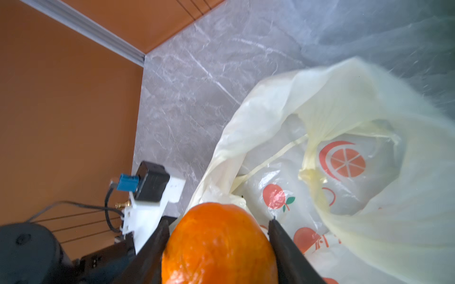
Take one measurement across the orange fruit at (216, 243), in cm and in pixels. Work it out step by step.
Actual size ≈ 4.8 cm
Edges: (167, 243), (270, 243)
Size in pixels = 270 - 167 = 103 px
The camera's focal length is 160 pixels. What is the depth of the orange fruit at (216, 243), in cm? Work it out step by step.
Depth = focal length · actual size / size in pixels = 160 · 4.8 / 103 = 7.5 cm
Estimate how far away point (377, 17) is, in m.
0.261
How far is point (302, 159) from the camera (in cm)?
29.2
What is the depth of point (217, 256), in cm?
6.6
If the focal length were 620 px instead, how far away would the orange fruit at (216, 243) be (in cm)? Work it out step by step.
Depth = focal length · actual size / size in pixels = 620 · 4.8 / 103 = 28.9 cm
